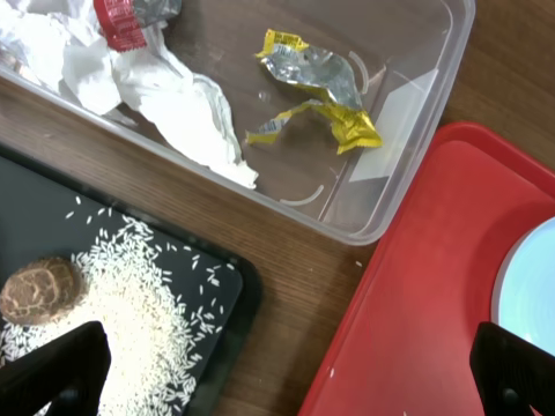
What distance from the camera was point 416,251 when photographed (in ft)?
1.05

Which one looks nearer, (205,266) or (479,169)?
(205,266)

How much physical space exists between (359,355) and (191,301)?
143 mm

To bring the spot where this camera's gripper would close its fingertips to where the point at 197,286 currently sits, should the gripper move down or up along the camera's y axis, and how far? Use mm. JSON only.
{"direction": "down", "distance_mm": 25}

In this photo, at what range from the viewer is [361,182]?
0.27 metres

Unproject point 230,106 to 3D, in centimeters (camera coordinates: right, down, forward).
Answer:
(-3.7, -8.0, 30.0)

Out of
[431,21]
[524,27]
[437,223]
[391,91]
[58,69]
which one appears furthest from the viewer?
[524,27]

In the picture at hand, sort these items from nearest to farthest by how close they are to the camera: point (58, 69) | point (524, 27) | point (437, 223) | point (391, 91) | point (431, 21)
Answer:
point (58, 69) < point (431, 21) < point (391, 91) < point (437, 223) < point (524, 27)

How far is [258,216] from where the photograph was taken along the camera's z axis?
0.986 ft

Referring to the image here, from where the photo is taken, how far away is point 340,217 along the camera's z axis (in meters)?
0.28

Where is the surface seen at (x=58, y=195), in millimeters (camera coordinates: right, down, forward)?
(-156, -9, 273)

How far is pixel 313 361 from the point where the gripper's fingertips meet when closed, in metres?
0.23

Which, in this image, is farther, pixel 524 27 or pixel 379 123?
pixel 524 27

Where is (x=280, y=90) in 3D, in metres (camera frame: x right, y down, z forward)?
(0.003, -0.096, 0.308)

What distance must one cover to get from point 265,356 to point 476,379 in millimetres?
224

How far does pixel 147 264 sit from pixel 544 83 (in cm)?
40.5

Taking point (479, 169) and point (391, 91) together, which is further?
point (479, 169)

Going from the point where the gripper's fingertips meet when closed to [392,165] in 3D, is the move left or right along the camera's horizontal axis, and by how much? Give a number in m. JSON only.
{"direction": "right", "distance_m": 0.070}

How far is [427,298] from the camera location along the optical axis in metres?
0.32

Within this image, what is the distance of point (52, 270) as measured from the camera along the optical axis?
0.25 m

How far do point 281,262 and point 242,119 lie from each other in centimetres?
11.9

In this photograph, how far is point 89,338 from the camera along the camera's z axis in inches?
3.48

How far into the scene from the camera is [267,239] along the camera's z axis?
0.30 metres

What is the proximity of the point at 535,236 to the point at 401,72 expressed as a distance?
0.20 meters

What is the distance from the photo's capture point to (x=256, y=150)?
30.2 cm

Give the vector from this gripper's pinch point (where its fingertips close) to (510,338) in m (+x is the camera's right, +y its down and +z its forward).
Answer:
(0.048, -0.006, -0.016)

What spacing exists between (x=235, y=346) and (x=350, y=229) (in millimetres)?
132
